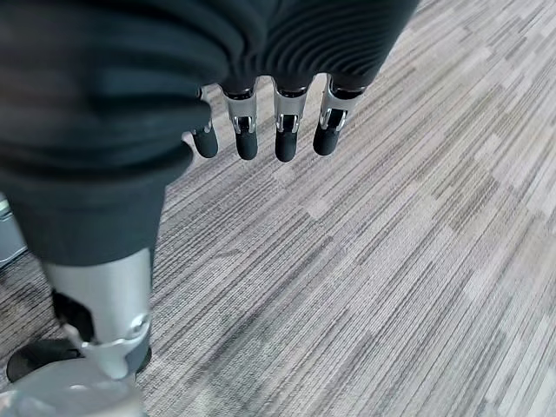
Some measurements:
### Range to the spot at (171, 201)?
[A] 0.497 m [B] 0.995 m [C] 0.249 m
[A] 0.497 m

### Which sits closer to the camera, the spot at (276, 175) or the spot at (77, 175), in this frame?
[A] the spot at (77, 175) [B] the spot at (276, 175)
[A] the spot at (77, 175)

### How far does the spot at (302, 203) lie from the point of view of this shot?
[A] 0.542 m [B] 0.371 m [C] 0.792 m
[A] 0.542 m

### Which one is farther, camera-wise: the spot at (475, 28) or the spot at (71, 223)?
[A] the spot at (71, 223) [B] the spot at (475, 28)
[B] the spot at (475, 28)

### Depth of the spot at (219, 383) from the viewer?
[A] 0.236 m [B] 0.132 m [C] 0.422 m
[C] 0.422 m

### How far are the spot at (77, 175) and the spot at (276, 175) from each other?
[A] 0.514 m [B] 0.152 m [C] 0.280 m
[A] 0.514 m

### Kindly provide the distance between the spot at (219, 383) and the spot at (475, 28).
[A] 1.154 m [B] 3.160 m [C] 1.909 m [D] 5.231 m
[A] 1.154 m

